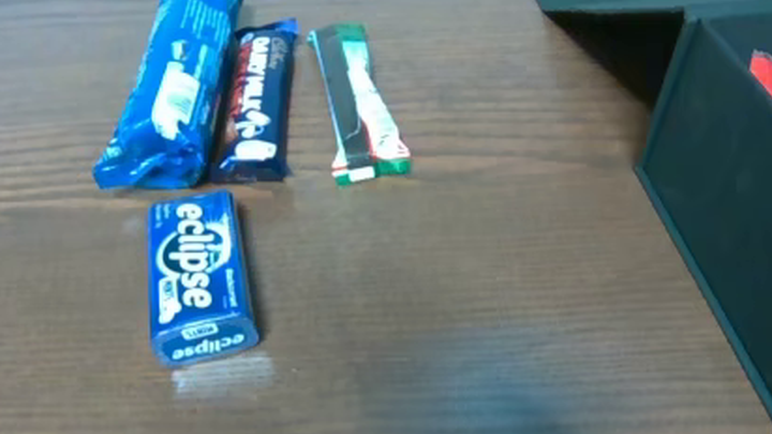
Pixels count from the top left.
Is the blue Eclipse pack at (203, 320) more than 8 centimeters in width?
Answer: No.
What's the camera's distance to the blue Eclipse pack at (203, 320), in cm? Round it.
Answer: 23 centimeters, roughly.
